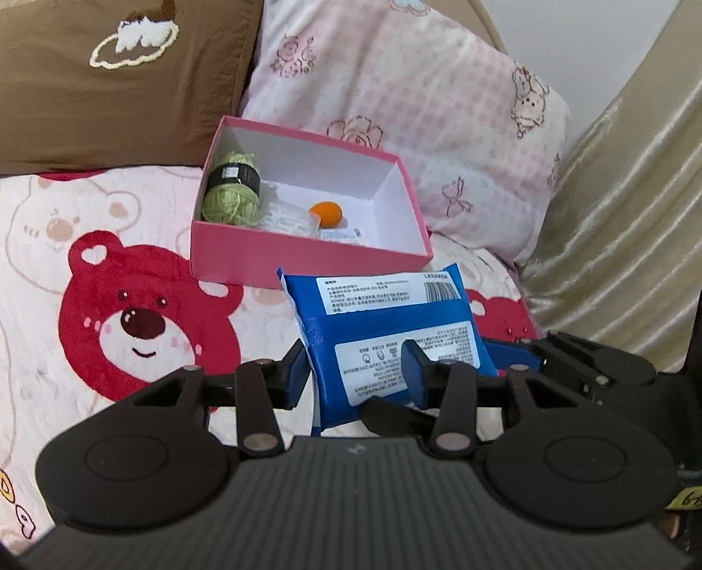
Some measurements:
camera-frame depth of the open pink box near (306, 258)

0.363 m.

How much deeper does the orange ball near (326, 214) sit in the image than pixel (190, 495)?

0.435 m.

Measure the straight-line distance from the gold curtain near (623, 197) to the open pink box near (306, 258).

0.858 m.

